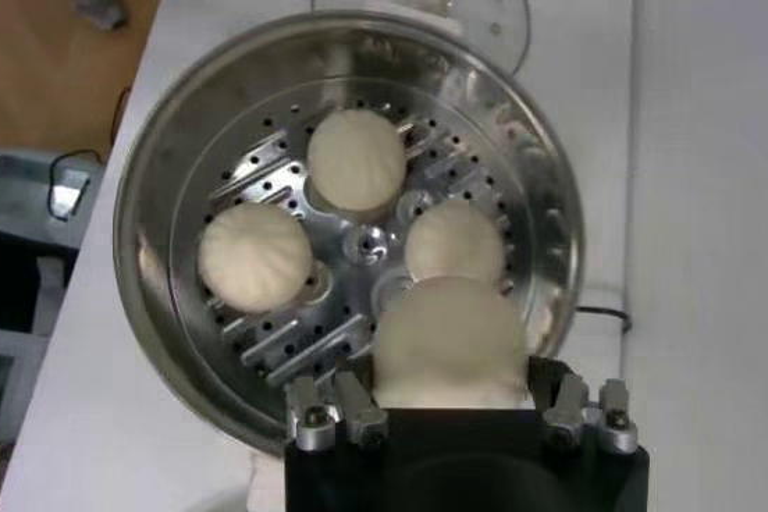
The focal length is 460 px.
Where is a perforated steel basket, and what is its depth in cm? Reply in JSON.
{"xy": [219, 155], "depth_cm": 35.1}
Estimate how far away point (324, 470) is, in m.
0.131
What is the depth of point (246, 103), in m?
0.355
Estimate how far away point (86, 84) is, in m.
1.208
